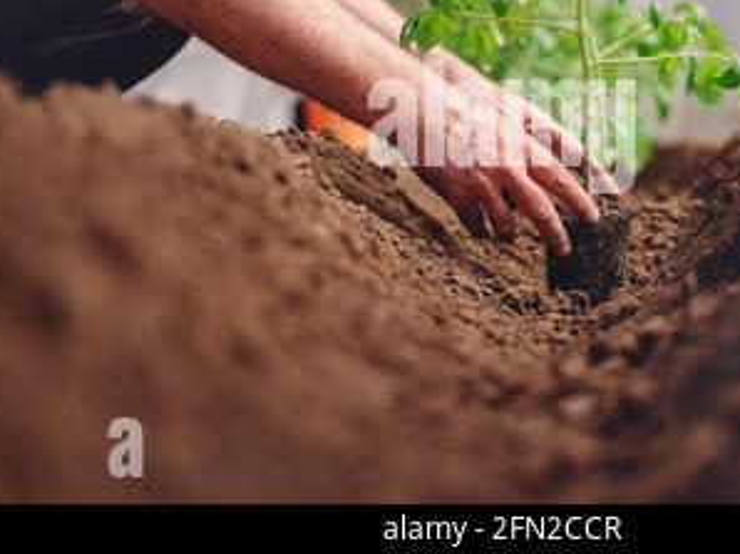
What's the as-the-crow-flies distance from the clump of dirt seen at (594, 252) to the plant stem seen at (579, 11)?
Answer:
The estimated distance from the plant stem seen at (579, 11) to the clump of dirt seen at (594, 252) is 163 mm.
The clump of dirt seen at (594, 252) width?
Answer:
The real width of the clump of dirt seen at (594, 252) is roughly 67 mm.
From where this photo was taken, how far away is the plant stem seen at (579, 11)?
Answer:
The range from the camera to the plant stem seen at (579, 11) is 1047 mm.
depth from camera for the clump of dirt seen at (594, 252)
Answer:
The camera sees the clump of dirt seen at (594, 252) at a depth of 1048 mm.
